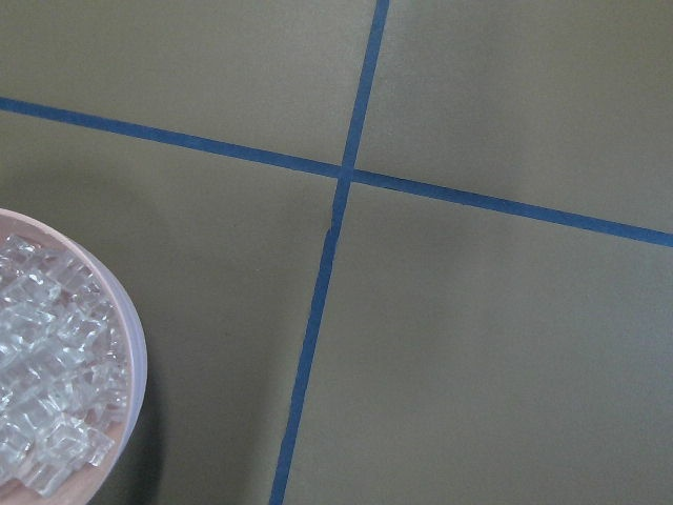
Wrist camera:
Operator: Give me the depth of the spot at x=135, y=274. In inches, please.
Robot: 14.7 inches
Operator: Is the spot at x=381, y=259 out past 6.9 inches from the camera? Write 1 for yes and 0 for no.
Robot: 1
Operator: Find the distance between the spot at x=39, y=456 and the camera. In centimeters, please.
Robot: 31.1 centimeters
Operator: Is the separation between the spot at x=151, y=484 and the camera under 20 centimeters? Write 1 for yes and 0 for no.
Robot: 0
